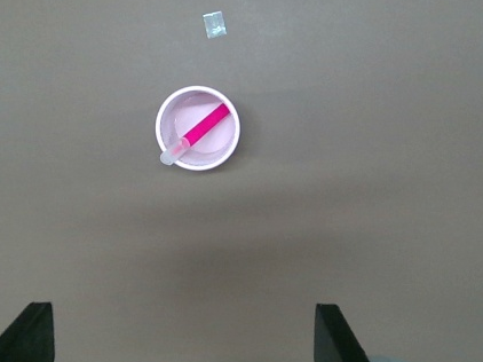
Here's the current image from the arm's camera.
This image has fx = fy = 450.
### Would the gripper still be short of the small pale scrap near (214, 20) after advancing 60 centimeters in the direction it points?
no

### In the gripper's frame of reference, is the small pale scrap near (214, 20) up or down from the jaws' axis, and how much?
0.181 meters up

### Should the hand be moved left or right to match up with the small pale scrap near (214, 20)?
right

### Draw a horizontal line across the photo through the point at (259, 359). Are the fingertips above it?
yes

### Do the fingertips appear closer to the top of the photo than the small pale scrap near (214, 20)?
no

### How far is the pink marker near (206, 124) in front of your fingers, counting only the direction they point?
0.366 meters

